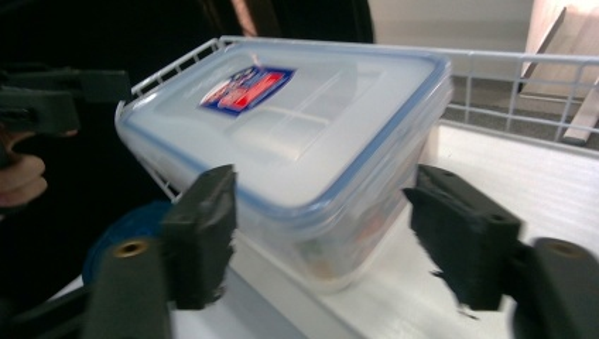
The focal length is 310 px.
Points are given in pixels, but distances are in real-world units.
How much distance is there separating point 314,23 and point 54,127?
51.05 inches

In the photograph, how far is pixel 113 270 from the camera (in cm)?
6.5

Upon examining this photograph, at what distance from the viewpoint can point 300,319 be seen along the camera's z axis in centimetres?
33.7

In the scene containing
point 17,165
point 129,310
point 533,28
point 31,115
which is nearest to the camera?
point 129,310

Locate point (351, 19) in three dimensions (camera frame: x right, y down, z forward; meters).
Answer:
(0.218, -0.628, 1.280)

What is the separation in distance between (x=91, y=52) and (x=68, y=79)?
819 mm

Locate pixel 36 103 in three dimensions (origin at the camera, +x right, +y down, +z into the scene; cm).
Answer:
(-16.4, -4.1, 19.0)

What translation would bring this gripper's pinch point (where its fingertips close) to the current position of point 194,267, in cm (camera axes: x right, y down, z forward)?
(-3.5, 1.8, -3.7)

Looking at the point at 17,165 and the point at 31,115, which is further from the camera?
the point at 17,165

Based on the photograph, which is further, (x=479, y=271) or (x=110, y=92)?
(x=110, y=92)

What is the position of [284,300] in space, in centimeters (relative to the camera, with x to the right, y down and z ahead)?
(-1.7, 15.3, 35.8)

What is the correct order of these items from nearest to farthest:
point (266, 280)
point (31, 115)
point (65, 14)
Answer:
point (31, 115) → point (266, 280) → point (65, 14)

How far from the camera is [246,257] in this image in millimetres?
417

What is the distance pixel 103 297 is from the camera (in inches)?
2.30

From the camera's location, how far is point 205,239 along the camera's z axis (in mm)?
78

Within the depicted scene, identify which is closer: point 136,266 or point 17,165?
point 136,266

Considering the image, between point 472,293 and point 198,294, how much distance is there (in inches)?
2.76

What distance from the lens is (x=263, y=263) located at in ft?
1.324

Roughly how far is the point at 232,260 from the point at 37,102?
294 millimetres

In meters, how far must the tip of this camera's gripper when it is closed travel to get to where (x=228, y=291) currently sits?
0.345

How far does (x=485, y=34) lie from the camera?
4.713ft

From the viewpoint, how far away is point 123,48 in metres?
0.967

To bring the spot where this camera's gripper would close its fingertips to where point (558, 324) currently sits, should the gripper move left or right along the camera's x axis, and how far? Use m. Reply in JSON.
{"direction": "right", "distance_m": 0.038}

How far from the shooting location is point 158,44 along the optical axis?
3.460ft

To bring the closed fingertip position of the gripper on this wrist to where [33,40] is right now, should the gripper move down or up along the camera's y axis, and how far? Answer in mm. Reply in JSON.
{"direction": "up", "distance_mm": 344}

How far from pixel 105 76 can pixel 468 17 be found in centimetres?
165.2

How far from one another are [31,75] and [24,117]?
6.0 centimetres
